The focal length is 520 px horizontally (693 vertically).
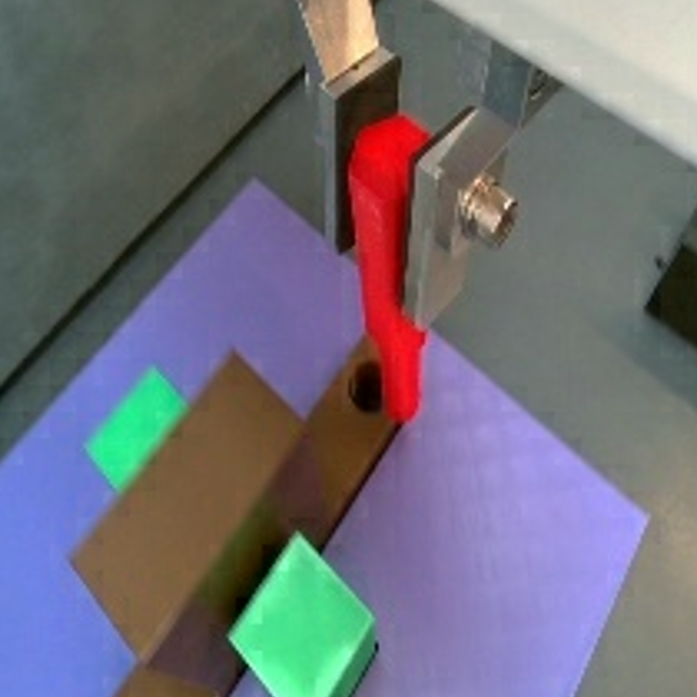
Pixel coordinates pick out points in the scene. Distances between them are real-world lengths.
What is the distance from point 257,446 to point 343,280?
0.423 ft

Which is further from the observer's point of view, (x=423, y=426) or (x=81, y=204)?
(x=81, y=204)

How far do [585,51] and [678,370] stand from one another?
28.3 cm

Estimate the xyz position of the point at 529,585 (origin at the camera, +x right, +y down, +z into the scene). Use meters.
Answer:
(0.071, 0.070, 0.200)

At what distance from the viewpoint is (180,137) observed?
35.3 cm

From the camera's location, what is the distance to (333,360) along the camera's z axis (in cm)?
24.4

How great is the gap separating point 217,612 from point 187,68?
29.3 centimetres

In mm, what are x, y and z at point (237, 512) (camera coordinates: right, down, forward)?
(-29, 32, 135)

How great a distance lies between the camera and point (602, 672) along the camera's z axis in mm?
234

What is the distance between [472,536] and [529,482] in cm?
3.0

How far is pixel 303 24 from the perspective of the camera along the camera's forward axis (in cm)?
12.4

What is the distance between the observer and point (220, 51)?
0.363 m

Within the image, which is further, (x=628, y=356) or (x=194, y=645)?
(x=628, y=356)

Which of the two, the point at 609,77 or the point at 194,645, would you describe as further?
the point at 194,645

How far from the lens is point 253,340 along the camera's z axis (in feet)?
0.819

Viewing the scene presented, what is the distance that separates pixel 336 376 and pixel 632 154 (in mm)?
262

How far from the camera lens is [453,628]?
0.642 ft

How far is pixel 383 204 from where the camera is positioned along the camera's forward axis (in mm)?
131

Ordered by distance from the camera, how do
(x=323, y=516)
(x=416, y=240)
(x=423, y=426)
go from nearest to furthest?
(x=416, y=240), (x=323, y=516), (x=423, y=426)

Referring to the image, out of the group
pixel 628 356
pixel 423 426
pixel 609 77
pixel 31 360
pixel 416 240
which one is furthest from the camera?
pixel 31 360

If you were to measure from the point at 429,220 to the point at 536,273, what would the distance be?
22.7cm

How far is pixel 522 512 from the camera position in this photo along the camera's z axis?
0.693ft

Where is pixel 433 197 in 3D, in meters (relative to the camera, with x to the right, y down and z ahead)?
(0.018, -0.025, 0.113)
